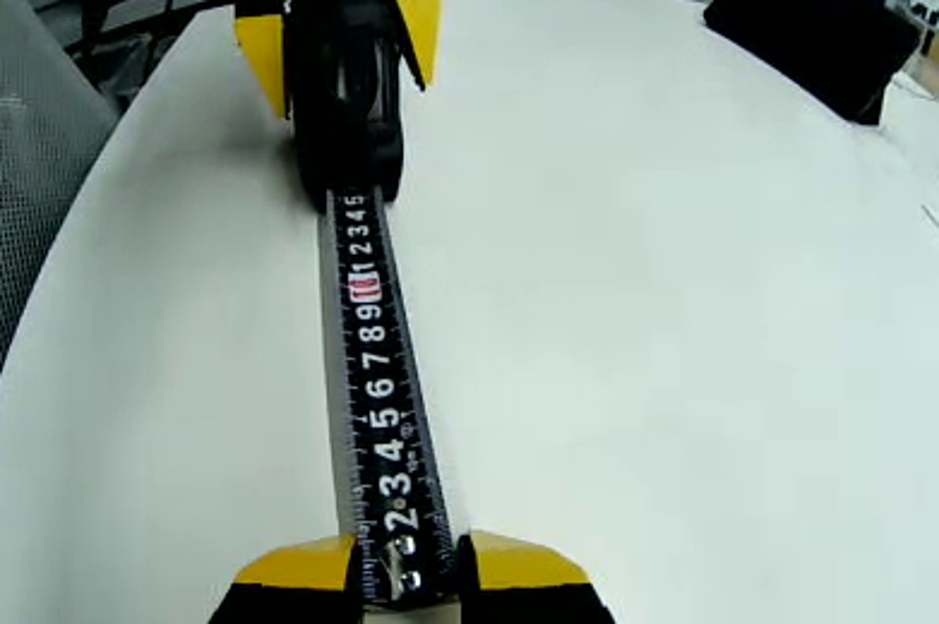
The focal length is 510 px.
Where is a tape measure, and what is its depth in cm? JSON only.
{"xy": [385, 459], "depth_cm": 13.2}
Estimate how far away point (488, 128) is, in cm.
26.3
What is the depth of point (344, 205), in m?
0.20
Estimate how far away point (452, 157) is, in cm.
24.4
